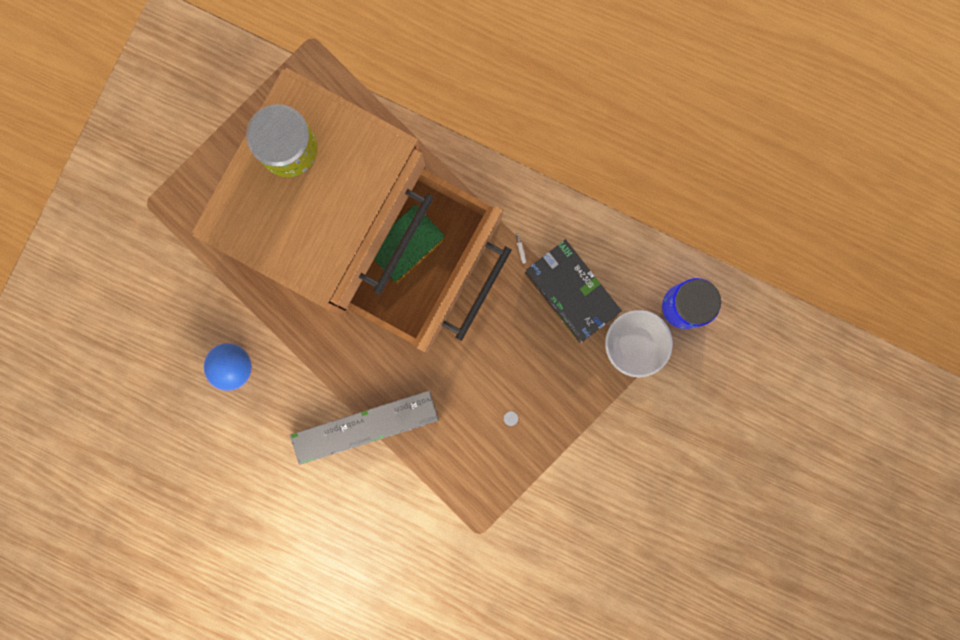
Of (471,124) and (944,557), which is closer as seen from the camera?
(944,557)

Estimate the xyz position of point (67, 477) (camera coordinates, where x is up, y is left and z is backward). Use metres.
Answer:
(-0.223, 0.585, -2.174)

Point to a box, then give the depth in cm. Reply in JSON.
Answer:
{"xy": [364, 427], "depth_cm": 213.9}

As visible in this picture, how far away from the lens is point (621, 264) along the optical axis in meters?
2.186

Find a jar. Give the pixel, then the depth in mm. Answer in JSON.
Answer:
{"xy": [691, 303], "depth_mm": 2039}

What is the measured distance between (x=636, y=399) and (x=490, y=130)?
2.754ft

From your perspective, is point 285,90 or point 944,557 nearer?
point 285,90

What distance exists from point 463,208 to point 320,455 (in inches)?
15.84

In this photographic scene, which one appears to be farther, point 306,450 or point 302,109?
point 306,450

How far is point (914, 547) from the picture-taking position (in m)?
2.172

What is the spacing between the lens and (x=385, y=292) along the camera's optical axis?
2.173 m

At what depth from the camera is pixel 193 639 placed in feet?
7.107

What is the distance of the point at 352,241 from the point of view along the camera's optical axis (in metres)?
1.918

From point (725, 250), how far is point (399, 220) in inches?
35.58

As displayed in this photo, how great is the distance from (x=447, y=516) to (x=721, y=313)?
0.485m

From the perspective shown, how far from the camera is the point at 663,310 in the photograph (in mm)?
2167

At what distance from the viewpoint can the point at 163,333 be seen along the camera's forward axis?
218.2 cm

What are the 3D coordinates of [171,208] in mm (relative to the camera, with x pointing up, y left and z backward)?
(159, 440, -2188)

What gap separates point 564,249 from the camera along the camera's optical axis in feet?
6.935
